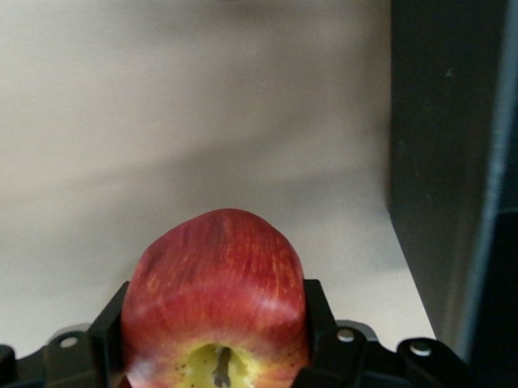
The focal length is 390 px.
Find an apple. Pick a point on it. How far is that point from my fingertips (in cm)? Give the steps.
Where the fingertips would meet: pixel (222, 297), depth ~ 16.4 cm
Apple: pixel (213, 317), depth ~ 11.6 cm
Forward = object depth - fingertip depth = 11.6 - 16.4 = -4.8 cm
Right of the fingertips ~ 0.0 cm
Down from the fingertips ~ -1.2 cm
Total distance = sqrt(forward**2 + right**2 + down**2) = sqrt((-4.8)**2 + 0.0**2 + (-1.2)**2) = 4.9 cm
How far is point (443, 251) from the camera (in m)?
0.150
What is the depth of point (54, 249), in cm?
24.3
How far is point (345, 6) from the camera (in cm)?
18.0
